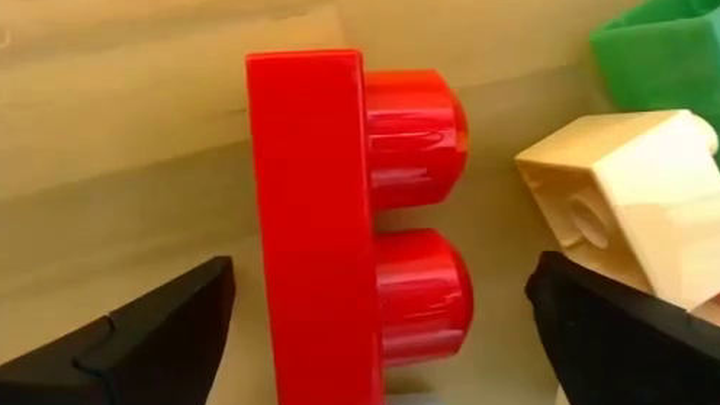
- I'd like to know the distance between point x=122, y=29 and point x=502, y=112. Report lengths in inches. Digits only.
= 3.4
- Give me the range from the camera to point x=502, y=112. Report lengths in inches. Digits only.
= 4.3
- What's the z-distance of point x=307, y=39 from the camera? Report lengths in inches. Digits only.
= 4.0
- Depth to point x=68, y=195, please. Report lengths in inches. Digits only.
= 4.1
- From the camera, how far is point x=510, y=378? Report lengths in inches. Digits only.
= 4.7
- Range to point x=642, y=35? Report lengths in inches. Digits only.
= 3.5
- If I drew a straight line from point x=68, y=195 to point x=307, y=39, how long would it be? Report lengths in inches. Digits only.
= 2.5
